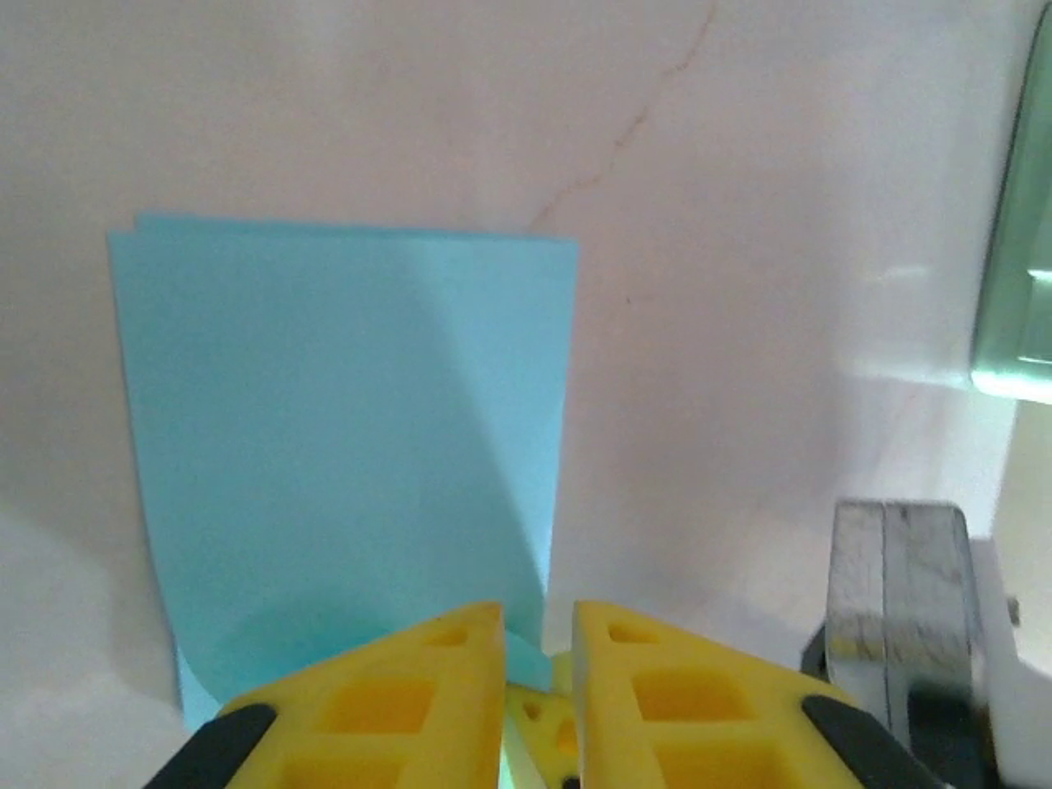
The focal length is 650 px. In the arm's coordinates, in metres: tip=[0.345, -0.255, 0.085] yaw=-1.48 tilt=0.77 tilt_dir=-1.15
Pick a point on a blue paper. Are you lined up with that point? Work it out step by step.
Blue paper: at (346, 393)
Where the gripper would land, going straight down: (333, 507)
Gap right in the image ≈ 0.004 m
Gap up in the image ≈ 0.025 m
Image right, in the arm's axes = (cos(yaw), sin(yaw)) = (cos(-1.48), sin(-1.48)) = (0.091, -0.996)
Image up, in the arm's axes = (-sin(yaw), cos(yaw)) = (0.996, 0.091)
Move = gap right × image right + gap up × image up = 0.004 × (0.091, -0.996) + 0.025 × (0.996, 0.091) = (0.025, -0.002) m
New position = tip + move = (0.345, -0.255) + (0.025, -0.002) = (0.370, -0.257) m
Distance to move = √(0.025² + (-0.002)²) = 0.025 m
Lined up (within 0.02 m)? 0.025 ≥ 0.02, so no
